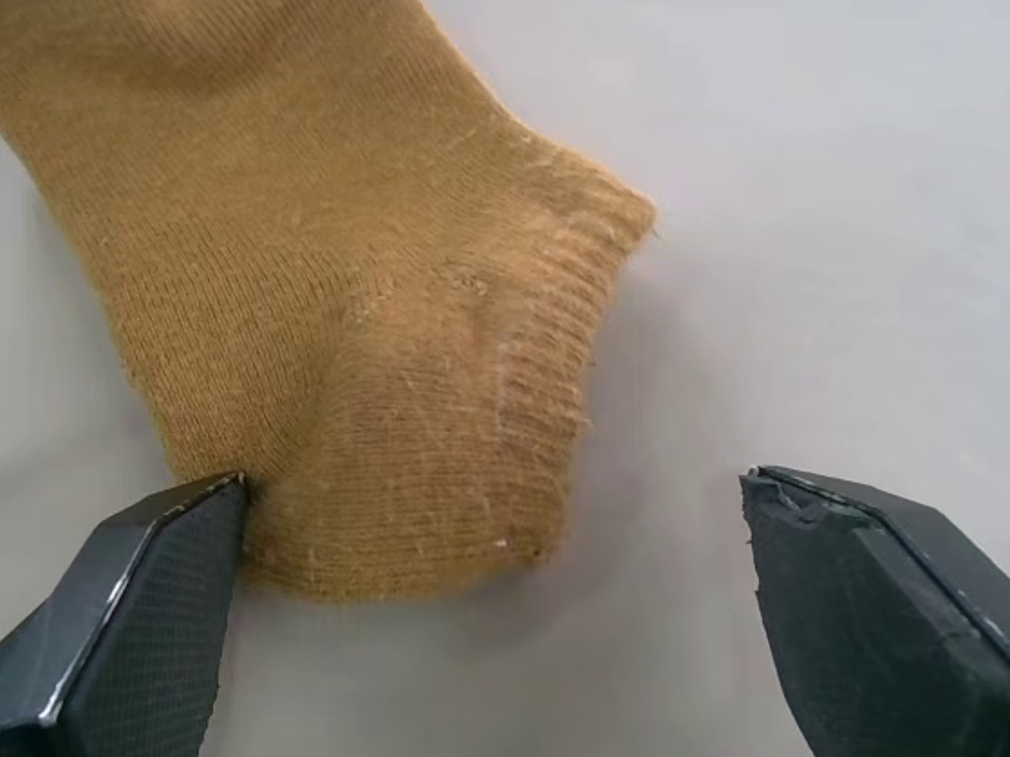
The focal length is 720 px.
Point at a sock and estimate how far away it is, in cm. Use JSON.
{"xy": [351, 273], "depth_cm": 10.3}
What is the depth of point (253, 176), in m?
0.113
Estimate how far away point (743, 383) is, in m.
0.119
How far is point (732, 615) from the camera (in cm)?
10.1
